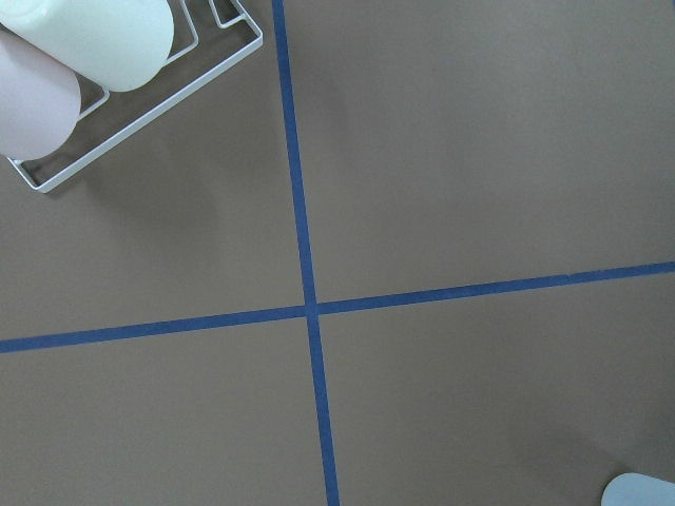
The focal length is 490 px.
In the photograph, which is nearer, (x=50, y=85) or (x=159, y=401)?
(x=50, y=85)

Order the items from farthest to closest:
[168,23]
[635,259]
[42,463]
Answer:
[635,259] > [42,463] > [168,23]

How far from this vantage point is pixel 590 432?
413 mm

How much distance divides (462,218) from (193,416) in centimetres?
27.0

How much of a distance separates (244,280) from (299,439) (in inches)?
5.25

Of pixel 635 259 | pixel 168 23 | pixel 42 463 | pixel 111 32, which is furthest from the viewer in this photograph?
pixel 635 259

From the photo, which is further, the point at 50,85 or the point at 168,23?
the point at 168,23

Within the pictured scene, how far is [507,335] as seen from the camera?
410 mm

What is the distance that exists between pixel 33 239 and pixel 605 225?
470 millimetres

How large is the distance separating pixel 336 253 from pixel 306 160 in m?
0.080

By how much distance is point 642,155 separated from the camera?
43.0 centimetres

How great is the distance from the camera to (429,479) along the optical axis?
1.307ft

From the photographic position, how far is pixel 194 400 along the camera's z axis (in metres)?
0.384

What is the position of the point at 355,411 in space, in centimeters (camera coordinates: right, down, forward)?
(1.4, 12.6, 39.6)

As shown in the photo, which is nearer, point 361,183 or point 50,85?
point 50,85

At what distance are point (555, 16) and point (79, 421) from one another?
0.518m

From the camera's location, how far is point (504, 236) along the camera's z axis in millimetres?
414

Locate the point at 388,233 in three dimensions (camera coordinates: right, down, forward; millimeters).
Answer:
(42, -18, 405)

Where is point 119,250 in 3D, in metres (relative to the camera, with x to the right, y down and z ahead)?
(-0.171, -0.004, 0.385)

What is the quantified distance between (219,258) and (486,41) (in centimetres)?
29.2

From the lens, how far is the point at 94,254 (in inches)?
15.06

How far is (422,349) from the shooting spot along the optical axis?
40.3cm

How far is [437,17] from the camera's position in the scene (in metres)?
0.419
